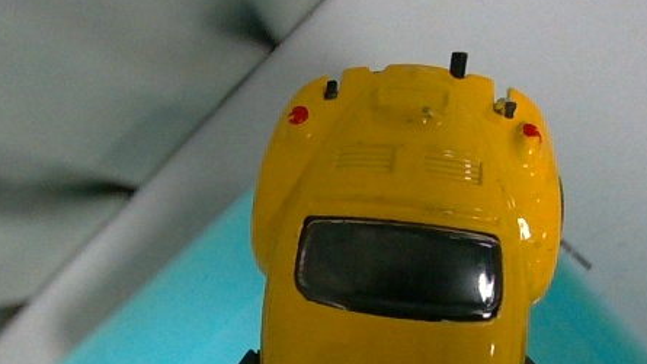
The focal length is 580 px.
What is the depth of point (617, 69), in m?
0.292
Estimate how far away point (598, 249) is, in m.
0.285
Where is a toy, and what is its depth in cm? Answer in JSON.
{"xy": [402, 313], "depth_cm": 7.4}
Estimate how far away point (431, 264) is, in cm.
7.4
